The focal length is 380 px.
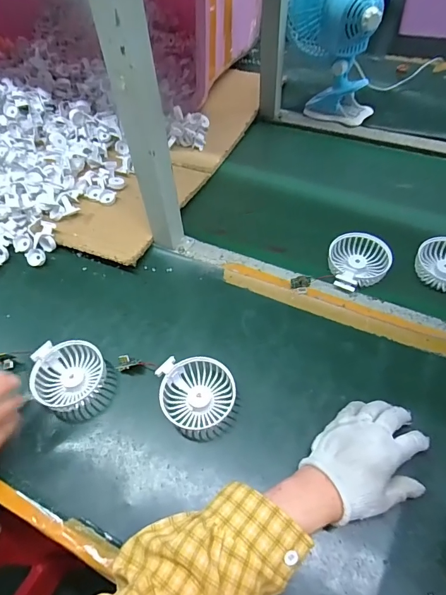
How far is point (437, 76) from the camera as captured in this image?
820mm

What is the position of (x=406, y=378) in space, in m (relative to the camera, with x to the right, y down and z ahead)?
(0.221, 0.097, 0.458)

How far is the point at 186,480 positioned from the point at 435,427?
0.285 metres

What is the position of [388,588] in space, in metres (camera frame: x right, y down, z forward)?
(0.156, 0.275, 0.359)

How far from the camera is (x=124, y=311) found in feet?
1.868

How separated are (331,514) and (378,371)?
18.7 cm

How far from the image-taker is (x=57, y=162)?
72.2 cm

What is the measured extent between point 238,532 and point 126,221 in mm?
478

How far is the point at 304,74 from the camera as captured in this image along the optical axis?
3.115 feet

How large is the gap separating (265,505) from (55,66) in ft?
2.972

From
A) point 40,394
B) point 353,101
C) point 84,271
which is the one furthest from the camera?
point 353,101

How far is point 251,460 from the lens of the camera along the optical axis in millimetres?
435

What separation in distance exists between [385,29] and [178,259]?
7.558 ft

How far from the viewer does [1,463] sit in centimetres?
44.3

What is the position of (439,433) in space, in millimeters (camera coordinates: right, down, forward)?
(242, 152, 424)

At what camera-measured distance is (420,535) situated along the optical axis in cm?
37.8

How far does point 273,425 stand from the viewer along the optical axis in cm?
45.6

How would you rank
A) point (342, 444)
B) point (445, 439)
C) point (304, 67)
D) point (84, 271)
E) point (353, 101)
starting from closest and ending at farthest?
1. point (342, 444)
2. point (445, 439)
3. point (84, 271)
4. point (353, 101)
5. point (304, 67)

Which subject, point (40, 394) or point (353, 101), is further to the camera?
point (353, 101)

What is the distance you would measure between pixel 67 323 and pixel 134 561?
1.095ft

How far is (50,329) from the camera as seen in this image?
560mm

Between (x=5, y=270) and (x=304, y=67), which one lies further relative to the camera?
(x=304, y=67)

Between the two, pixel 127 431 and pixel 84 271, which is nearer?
pixel 127 431
